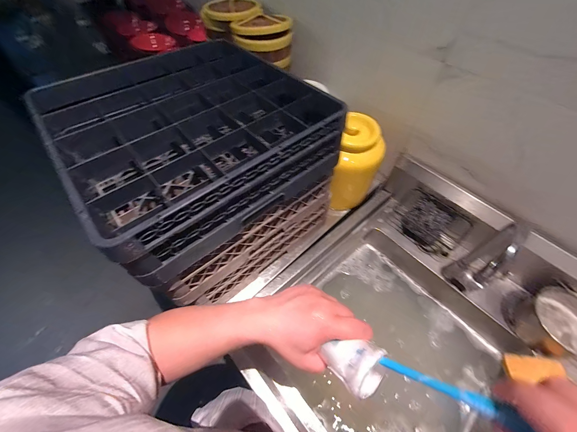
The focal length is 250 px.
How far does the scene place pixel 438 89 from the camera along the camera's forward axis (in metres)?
0.654

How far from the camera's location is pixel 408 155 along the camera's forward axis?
0.782 meters

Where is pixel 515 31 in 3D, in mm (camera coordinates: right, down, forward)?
(471, -383, 515)

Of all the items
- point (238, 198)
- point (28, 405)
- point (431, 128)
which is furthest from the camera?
point (431, 128)

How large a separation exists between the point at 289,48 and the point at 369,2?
0.270 meters

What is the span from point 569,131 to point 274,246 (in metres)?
0.701

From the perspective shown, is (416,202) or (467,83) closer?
(467,83)

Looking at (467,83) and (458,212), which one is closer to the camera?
(467,83)

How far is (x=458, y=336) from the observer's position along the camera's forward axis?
750 mm

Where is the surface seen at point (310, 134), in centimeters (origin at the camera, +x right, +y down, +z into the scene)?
(3.9, -14.9, 45.4)

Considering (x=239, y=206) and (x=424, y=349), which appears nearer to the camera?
(x=239, y=206)

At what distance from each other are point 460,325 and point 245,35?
3.684 feet

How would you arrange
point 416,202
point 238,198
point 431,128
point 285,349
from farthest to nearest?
point 416,202
point 431,128
point 238,198
point 285,349

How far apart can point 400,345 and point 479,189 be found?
510 millimetres

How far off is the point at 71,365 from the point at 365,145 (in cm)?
74.3

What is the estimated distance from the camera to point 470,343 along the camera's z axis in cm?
73.3

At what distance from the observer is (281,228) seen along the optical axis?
2.097ft

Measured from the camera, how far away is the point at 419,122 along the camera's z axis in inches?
28.32

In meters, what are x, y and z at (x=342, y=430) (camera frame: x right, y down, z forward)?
(0.137, 0.541, 0.625)

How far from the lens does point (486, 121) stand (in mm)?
629

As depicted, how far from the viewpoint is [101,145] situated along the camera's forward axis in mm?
528

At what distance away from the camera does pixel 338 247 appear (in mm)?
788

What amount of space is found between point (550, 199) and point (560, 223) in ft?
0.255
